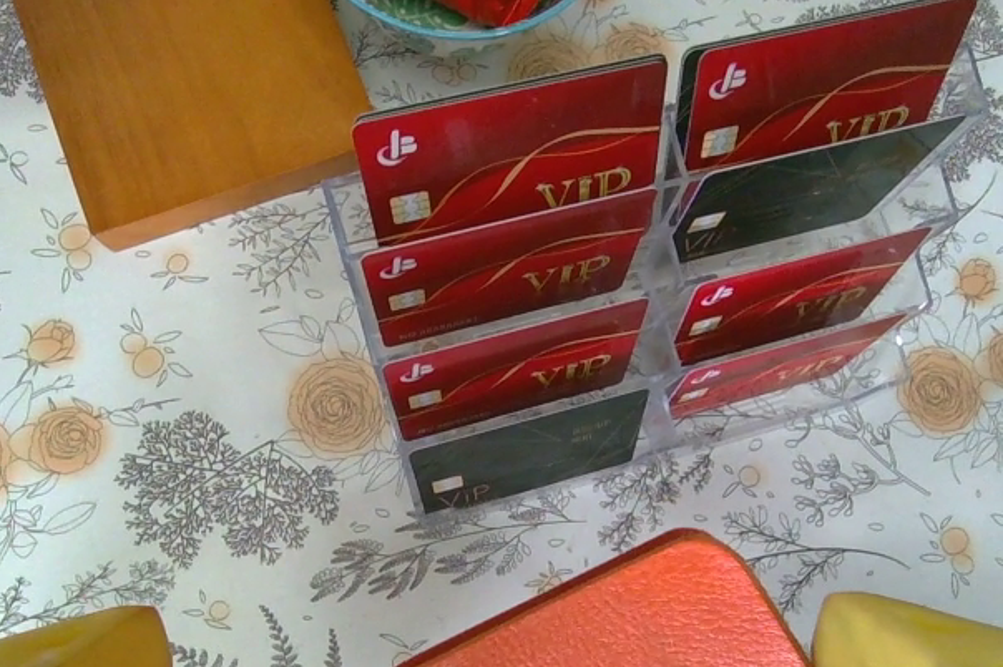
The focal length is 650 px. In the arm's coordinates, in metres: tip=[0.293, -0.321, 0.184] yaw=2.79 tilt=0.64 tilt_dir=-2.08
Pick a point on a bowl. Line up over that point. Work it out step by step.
Bowl: at (432, 37)
Spot straight below the gripper: (476, 611)
Error right in the image ≈ -0.004 m
Error up in the image ≈ 0.185 m
Image right, in the arm's axes = (cos(yaw), sin(yaw)) = (cos(2.79), sin(2.79)) = (-0.939, 0.344)
Image up, in the arm's axes = (-sin(yaw), cos(yaw)) = (-0.344, -0.939)
Move = error right × image right + error up × image up = -0.004 × (-0.939, 0.344) + 0.185 × (-0.344, -0.939) = (-0.060, -0.175) m
New position = tip + move = (0.293, -0.321) + (-0.060, -0.175) = (0.233, -0.496) m
Distance to move = √((-0.060)² + (-0.175)²) = 0.185 m
Lined up before moving (within 0.02 m)? 0.185 ≥ 0.02, so no
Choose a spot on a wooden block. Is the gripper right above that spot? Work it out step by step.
Wooden block: at (200, 108)
Spot straight below the gripper: (476, 611)
Error right in the image ≈ -0.096 m
Error up in the image ≈ 0.178 m
Image right, in the arm's axes = (cos(yaw), sin(yaw)) = (cos(2.79), sin(2.79)) = (-0.939, 0.344)
Image up, in the arm's axes = (-sin(yaw), cos(yaw)) = (-0.344, -0.939)
Move = error right × image right + error up × image up = -0.096 × (-0.939, 0.344) + 0.178 × (-0.344, -0.939) = (0.029, -0.200) m
New position = tip + move = (0.293, -0.321) + (0.029, -0.200) = (0.322, -0.521) m
Distance to move = √(0.029² + (-0.200)²) = 0.202 m
Lined up (within 0.02 m)? 0.202 ≥ 0.02, so no
